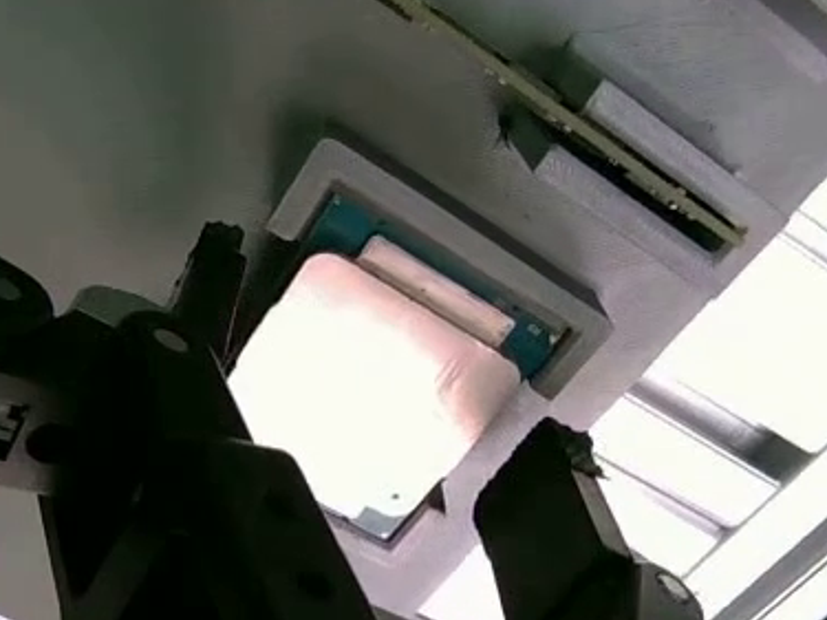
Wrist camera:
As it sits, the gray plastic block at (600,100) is 3 cm tall.
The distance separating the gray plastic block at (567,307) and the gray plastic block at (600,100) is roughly 4 cm.
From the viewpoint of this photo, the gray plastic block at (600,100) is 12 cm away.
